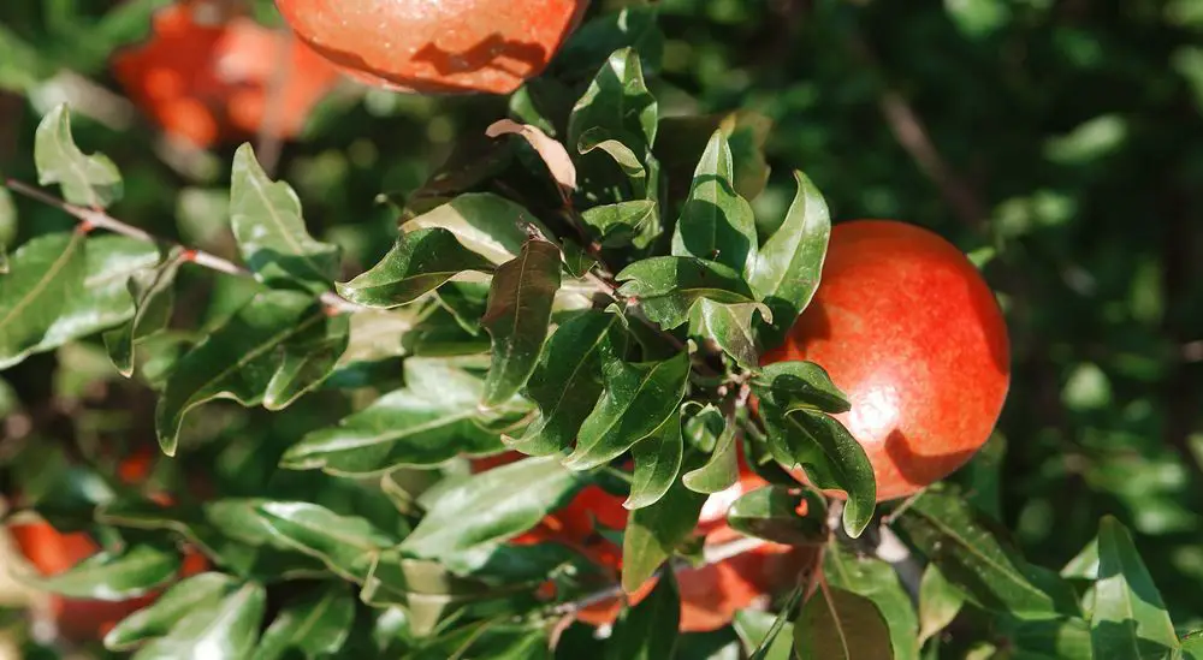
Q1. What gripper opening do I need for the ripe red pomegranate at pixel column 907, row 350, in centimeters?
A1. My estimate is 7.5 cm.

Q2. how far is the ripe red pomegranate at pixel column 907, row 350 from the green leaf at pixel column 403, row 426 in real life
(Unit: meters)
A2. My estimate is 0.152 m.

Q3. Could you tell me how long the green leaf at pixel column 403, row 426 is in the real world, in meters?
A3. That's around 0.062 m.

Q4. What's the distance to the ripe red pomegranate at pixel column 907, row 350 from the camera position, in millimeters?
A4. Its depth is about 455 mm.

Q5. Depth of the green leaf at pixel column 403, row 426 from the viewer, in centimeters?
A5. 49.5 cm.

